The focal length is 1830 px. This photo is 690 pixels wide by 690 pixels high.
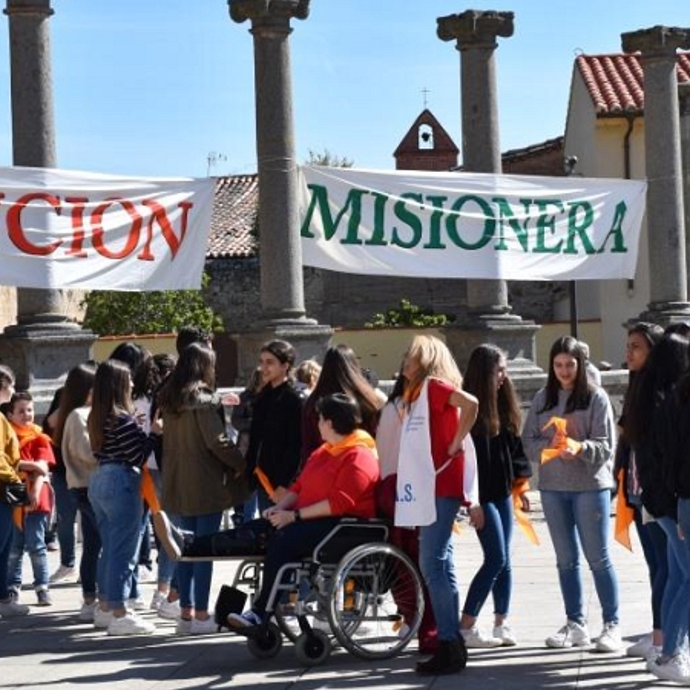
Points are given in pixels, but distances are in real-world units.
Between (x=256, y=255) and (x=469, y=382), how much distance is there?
3870cm

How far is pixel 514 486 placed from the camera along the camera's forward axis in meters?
10.3

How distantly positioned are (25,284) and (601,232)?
6128 mm

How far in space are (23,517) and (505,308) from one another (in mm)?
8582

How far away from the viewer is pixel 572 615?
10018mm

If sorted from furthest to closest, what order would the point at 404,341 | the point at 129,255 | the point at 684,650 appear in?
the point at 404,341, the point at 129,255, the point at 684,650

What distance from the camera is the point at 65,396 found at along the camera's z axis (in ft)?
39.3

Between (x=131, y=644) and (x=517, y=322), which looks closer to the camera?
(x=131, y=644)

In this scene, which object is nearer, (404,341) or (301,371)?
(301,371)

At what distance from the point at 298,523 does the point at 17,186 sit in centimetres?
668

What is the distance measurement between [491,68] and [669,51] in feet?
7.65

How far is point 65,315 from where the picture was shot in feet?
57.8

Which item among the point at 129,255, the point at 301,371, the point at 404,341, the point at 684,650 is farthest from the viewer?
the point at 404,341

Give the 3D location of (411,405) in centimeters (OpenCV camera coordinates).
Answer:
(34, 31, 938)

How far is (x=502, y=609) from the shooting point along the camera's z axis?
33.9 ft

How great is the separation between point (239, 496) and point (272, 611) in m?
1.22

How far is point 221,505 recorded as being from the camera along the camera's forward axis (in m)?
10.8

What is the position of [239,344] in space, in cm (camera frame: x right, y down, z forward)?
(-109, -1, 1906)

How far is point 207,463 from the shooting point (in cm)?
1082

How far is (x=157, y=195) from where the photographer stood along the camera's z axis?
640 inches

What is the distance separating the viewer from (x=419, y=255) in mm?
17267

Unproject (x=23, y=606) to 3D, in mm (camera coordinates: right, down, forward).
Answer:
(-2106, 1714, 12052)

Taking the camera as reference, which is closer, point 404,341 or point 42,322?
point 42,322
